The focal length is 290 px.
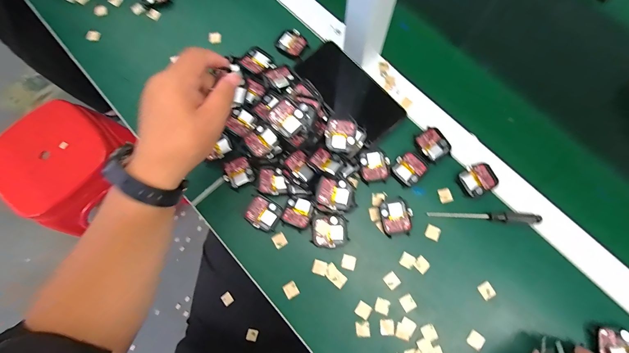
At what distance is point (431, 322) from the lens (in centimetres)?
33.9

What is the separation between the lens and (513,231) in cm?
35.2

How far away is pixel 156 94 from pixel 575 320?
513 millimetres

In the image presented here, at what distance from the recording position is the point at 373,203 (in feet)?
1.238

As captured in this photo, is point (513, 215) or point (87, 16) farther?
point (87, 16)

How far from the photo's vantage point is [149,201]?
278 millimetres

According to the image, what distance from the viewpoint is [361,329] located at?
13.39 inches

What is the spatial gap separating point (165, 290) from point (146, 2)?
0.923m

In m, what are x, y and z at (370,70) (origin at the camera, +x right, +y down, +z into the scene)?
(0.081, -0.152, 0.418)

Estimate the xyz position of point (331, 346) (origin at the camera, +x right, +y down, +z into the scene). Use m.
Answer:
(0.020, 0.198, 0.340)

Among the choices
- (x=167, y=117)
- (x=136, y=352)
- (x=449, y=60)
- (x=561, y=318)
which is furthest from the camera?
(x=136, y=352)

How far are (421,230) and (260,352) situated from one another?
0.310 metres

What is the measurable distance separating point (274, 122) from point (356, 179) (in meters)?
0.130

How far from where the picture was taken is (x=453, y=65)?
0.446 m

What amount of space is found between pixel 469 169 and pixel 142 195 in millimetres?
377

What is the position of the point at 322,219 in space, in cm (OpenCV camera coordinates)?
(1.0, 5.4, 36.6)

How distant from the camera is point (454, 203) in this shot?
1.222 feet

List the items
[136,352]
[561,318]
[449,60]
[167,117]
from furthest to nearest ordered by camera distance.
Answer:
[136,352]
[449,60]
[561,318]
[167,117]

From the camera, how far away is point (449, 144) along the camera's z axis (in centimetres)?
38.6

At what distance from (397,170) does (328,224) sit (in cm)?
11.4

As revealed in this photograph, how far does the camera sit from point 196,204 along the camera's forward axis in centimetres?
38.8

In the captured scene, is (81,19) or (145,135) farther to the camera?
(81,19)

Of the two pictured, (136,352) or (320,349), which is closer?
(320,349)
